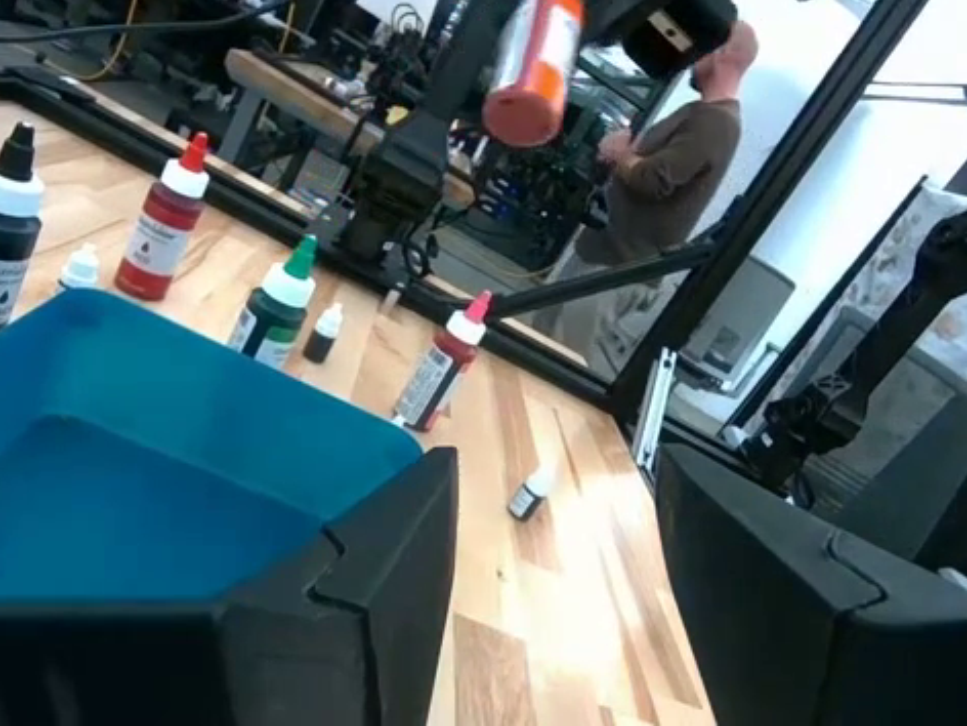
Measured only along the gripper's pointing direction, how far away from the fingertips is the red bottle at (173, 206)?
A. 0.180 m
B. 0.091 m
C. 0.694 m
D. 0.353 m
D. 0.353 m
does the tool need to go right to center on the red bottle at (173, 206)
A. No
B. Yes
A. No
